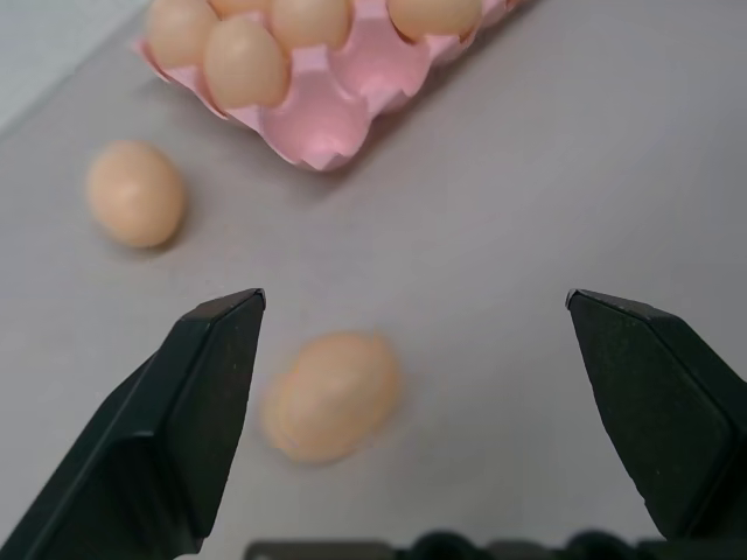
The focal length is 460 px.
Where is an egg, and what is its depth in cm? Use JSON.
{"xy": [341, 390], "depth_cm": 13.9}
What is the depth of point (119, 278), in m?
0.196
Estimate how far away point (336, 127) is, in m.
0.217
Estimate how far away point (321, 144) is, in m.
0.218
